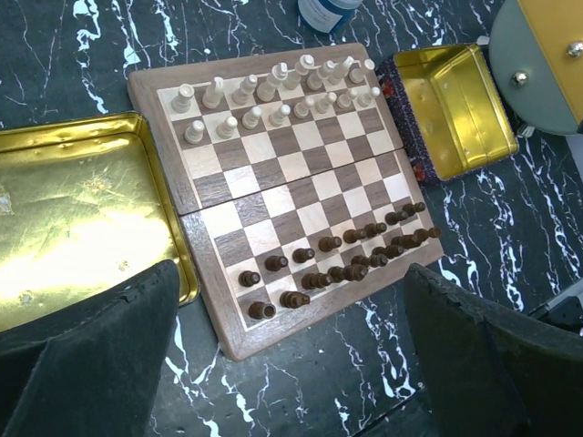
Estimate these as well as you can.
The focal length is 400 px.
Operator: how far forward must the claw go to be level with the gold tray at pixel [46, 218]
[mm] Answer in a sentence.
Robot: Along where the gripper points, the separation between its tips and the gold tray at pixel [46, 218] is 132 millimetres.
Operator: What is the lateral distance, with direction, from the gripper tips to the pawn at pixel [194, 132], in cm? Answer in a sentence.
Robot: I need to move sideways to line up with the pawn at pixel [194, 132], and the move is 9.0 centimetres to the left.
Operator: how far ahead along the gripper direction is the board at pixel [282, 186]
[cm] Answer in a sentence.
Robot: Moving straight along its axis, the tool tip reaches the level of the board at pixel [282, 186] after 20.8 centimetres.
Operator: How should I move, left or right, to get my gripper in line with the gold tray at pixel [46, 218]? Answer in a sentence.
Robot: To bring the tool in line with the gold tray at pixel [46, 218], nudge it left.
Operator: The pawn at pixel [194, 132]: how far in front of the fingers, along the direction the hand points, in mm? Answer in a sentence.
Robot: Counting only the direction the gripper points, the pawn at pixel [194, 132] is ahead of the jaw tips by 210 millimetres.
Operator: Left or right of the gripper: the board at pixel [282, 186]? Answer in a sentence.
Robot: To center on the board at pixel [282, 186], the arm must translate left.
